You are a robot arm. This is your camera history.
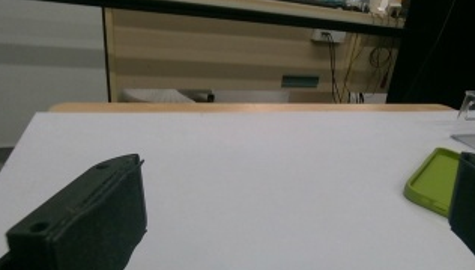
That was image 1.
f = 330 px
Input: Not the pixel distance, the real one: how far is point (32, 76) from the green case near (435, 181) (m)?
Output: 1.41 m
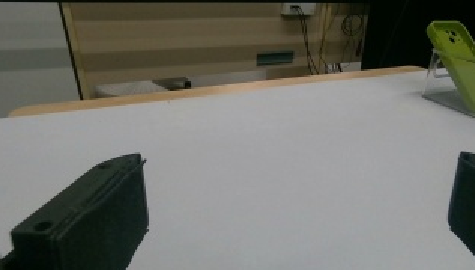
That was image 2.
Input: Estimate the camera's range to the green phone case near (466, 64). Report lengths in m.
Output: 0.42 m
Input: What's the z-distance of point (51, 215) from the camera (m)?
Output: 0.06 m
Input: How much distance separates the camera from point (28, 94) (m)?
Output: 1.31 m
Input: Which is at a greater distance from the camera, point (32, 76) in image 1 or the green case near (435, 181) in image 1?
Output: point (32, 76) in image 1
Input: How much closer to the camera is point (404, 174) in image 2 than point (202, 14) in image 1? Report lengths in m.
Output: 0.82 m
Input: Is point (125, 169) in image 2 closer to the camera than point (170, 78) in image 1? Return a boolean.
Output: true
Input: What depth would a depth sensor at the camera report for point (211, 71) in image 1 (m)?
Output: 1.53 m
